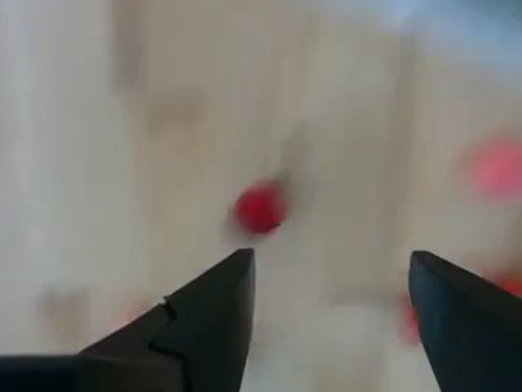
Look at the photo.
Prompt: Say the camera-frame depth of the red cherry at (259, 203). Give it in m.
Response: 0.209

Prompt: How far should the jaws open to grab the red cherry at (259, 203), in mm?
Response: 24

